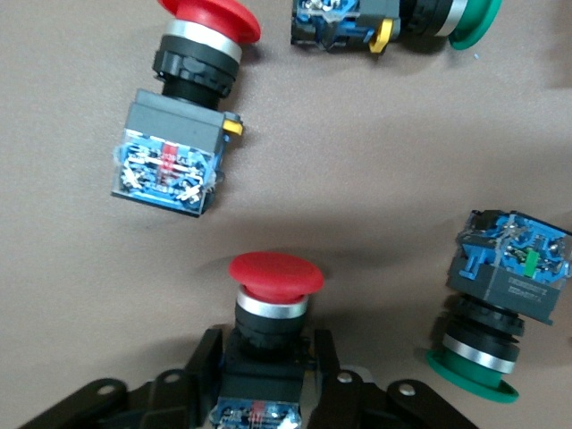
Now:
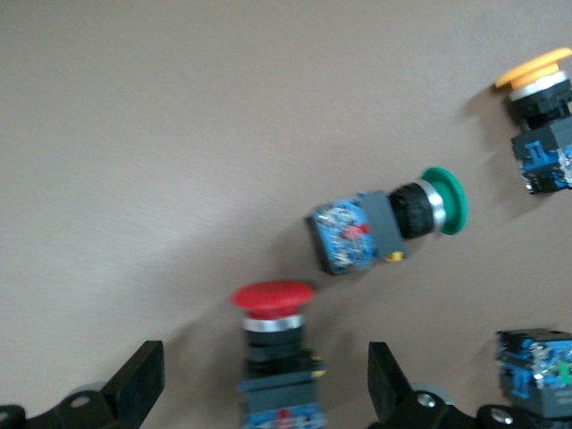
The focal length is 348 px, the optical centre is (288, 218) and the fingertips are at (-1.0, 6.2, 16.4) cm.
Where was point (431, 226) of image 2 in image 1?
[440, 16]
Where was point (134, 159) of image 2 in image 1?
out of view
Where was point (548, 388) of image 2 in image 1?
[504, 269]
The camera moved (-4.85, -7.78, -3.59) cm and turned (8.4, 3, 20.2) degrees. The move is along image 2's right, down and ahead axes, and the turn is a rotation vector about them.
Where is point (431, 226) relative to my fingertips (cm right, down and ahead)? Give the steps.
Same point in image 1: (440, 16)
Lens distortion: small
Without the rotation = (440, 16) rotated by (-8.4, -3, -20.2) degrees = (346, 49)
Disparity in y = 49 - 226 = -177 px
Pixels from centre = 49 - 218 = -169 px
Depth = (focal length × move down - pixels from centre × move ahead) / disparity = (348 × (-7.78) - (-169) × (-3.59)) / (-177) = (-2707.44 - 606.71) / (-177) = -3314.15 / (-177) = 18.7 cm
Right of the camera = (x - centre x) × depth / focal length = (431 - 288) × 18.7 / 348 = 7.7 cm
Down from the camera = (y - centre y) × depth / focal length = (226 - 218) × 18.7 / 348 = 0.4 cm
Offset = (right, down, depth) - fingertips = (7.7, 0.4, 18.7) - (-1.0, 6.2, 16.4) = (8.7, -5.8, 2.3) cm
Would closing now pinch that exact spot? no
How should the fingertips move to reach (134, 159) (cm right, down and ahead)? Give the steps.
Same point in image 1: out of view, so can't triangulate
Estimated depth ≈ 18.4 cm
Right of the camera = (x - centre x) × depth / focal length = (134 - 288) × 18.4 / 348 = -8.1 cm
Down from the camera = (y - centre y) × depth / focal length = (159 - 218) × 18.4 / 348 = -3.1 cm
Offset = (right, down, depth) - fingertips = (-8.1, -3.1, 18.4) - (-1.0, 6.2, 16.4) = (-7.1, -9.3, 2.0) cm
Would closing now pinch that exact spot? no
